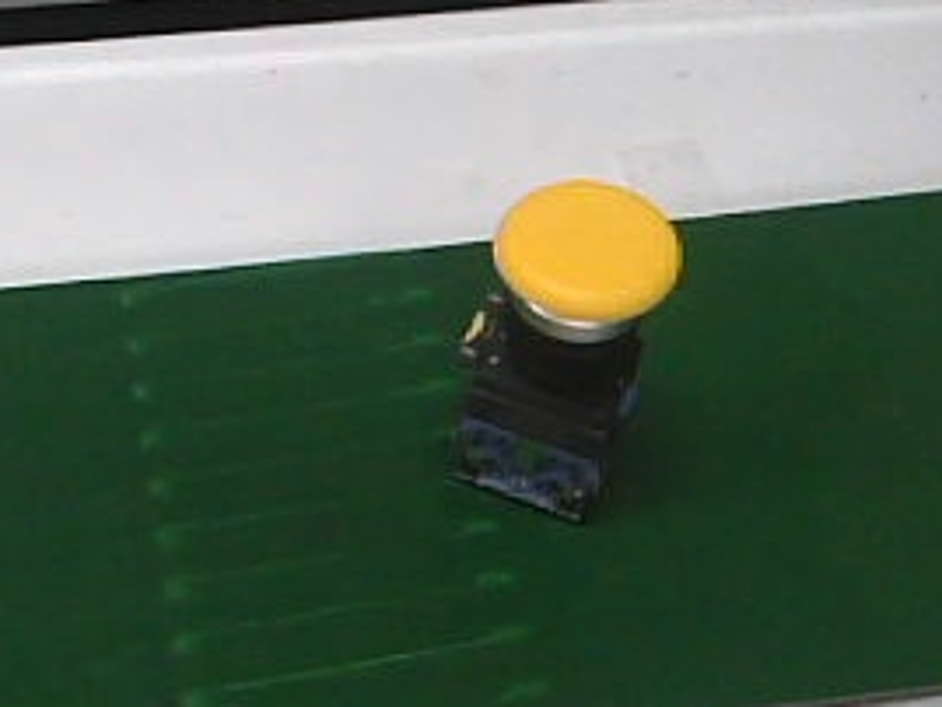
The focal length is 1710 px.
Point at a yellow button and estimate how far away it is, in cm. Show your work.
Pixel: (586, 250)
Endpoints: (495, 253), (681, 253)
Span in pixels = 681 − 495 = 186 px
True span ≈ 3.8 cm
Depth = focal length × true span / span in pixels = 1710 × 3.8 / 186 = 34.9 cm
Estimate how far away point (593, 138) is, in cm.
58.0
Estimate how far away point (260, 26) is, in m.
0.609
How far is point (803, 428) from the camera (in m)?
0.421
